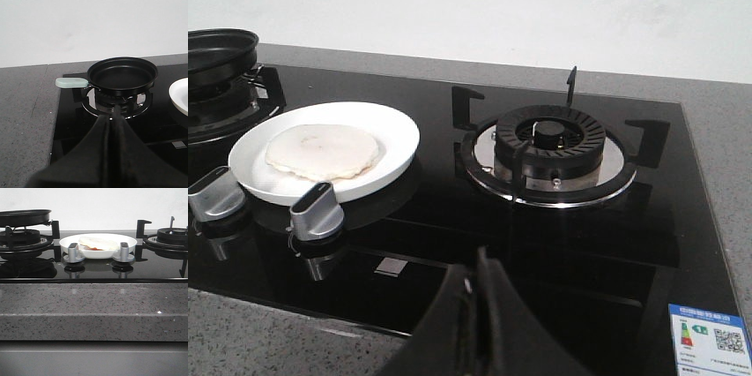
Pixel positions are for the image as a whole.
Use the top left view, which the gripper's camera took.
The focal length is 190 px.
**Question:** How long would the light green handle near <70, 82> be if I held it up to a ruler?
[A] 6.4 centimeters [B] 16.1 centimeters [C] 10.2 centimeters [D] 25.5 centimeters
**Answer:** A

**Question:** Which is farther away in this picture, the frying pan near <122, 75> or the light green handle near <70, 82>?
[A] the light green handle [B] the frying pan
**Answer:** B

